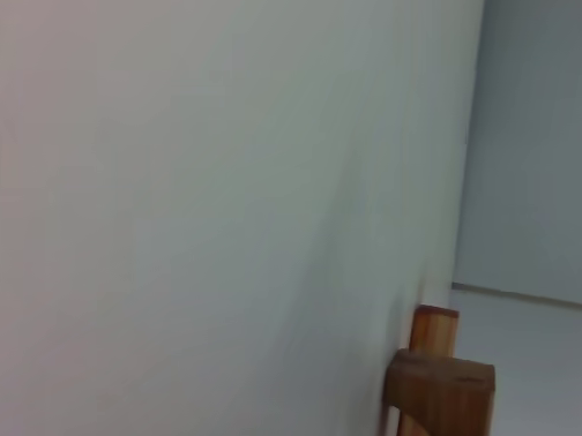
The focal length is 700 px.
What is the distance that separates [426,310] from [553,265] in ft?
1.21

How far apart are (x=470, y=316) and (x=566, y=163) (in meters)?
0.17

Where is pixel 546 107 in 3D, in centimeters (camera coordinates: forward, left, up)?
(58.3, -21.3, 9.2)

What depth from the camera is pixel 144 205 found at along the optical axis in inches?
2.47

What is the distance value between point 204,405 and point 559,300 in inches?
23.83

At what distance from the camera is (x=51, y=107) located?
0.05 meters

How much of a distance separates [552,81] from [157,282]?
570 mm

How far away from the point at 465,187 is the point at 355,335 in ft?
1.56

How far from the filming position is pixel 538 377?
70.5 cm

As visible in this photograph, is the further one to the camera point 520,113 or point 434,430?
point 520,113

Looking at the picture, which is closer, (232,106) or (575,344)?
(232,106)

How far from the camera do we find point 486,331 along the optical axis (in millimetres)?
679

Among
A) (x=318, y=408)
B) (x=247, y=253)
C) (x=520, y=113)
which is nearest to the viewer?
(x=247, y=253)

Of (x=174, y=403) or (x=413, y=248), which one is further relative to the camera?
(x=413, y=248)

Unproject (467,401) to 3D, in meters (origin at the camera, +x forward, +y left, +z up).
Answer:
(0.205, -0.051, -0.053)

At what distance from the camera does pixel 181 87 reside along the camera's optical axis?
0.07 meters

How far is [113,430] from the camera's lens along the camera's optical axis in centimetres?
6.3

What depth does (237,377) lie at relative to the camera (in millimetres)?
93

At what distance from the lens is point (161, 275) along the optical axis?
0.07 m

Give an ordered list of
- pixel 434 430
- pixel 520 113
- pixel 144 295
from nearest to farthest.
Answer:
pixel 144 295
pixel 434 430
pixel 520 113

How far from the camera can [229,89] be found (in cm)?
7.7

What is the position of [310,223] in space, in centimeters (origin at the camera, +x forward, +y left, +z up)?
(11.9, -0.3, -0.1)

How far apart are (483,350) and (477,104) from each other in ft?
0.83
